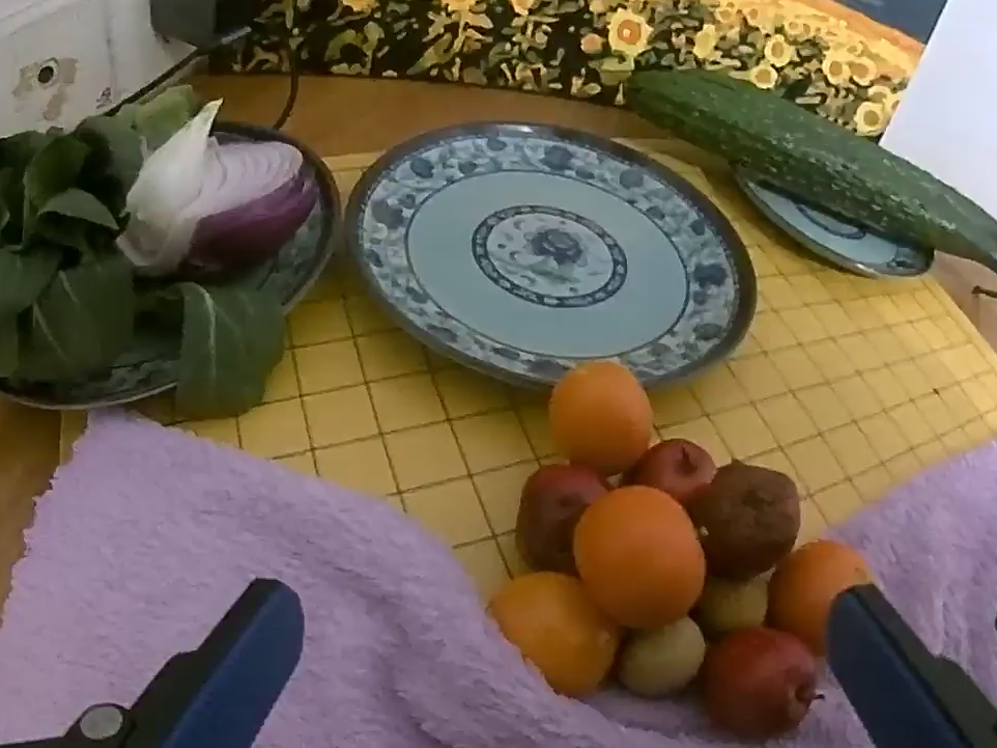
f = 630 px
- how wide the orange at (636, 546) is? Roughly is fine.
- 3 cm
- Which of these is closer to the viewer: the black plug adapter or the orange at (636, 546)?
- The orange
- Distance of the large blue-and-white patterned plate at (527, 250) from the lens? Roughly is fine.
- 27 cm
